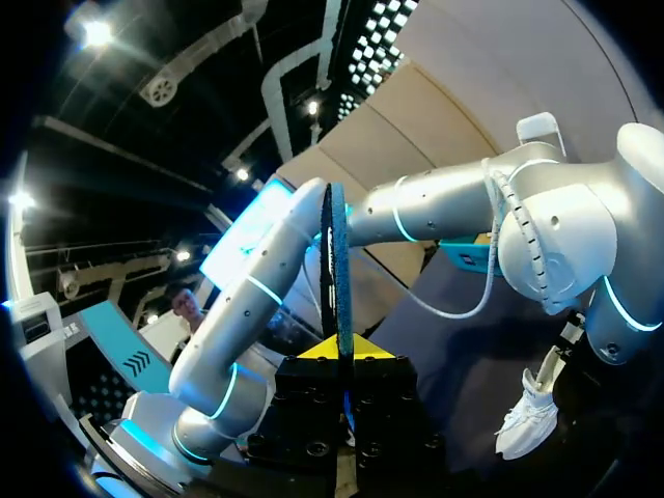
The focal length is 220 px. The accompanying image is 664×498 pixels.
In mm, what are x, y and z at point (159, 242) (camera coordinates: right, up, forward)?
(-4465, 304, 3774)

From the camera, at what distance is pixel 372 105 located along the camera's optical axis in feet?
6.964

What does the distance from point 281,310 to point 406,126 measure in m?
2.483

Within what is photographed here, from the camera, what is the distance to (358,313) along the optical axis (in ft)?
7.176

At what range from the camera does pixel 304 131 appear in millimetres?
4843

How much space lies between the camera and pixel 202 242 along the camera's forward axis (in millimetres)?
4691

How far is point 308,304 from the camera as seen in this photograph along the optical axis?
2222mm

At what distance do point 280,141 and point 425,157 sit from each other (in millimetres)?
3906

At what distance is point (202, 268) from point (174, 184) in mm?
3300

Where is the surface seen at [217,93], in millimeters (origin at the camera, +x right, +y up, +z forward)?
(-2230, 2775, 2489)

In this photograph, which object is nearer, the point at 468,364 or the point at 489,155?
the point at 468,364

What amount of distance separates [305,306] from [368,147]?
187.3cm

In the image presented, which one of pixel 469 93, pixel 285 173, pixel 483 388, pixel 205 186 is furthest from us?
pixel 205 186

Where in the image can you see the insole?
(333, 259)

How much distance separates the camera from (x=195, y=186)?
3862 millimetres

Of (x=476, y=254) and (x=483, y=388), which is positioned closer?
(x=483, y=388)

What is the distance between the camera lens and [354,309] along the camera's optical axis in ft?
7.110

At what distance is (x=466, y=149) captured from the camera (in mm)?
2167
